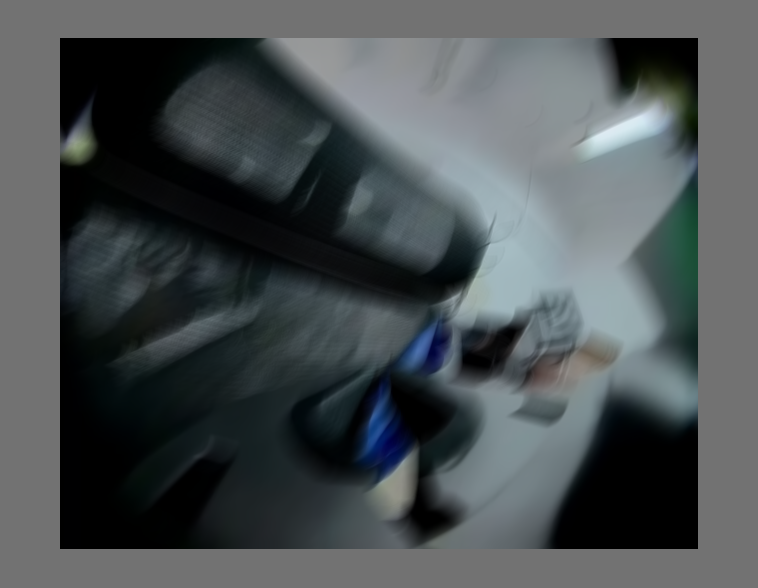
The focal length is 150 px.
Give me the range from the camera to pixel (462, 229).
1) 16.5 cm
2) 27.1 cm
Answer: 1
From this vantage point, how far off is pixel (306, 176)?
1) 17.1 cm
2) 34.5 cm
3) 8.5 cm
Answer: 3
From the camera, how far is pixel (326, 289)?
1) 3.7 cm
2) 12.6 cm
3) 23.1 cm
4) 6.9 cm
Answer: 2
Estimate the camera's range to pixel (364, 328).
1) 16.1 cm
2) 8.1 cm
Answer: 1
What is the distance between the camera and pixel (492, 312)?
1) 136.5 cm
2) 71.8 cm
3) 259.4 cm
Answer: 1
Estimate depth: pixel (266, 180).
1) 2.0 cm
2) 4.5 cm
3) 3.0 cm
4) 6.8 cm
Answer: 4
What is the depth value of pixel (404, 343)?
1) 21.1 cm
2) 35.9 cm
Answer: 1
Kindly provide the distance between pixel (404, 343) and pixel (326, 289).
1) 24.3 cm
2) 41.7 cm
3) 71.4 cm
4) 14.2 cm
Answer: 4
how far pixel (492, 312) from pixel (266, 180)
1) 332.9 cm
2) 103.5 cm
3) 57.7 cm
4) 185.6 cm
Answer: 4
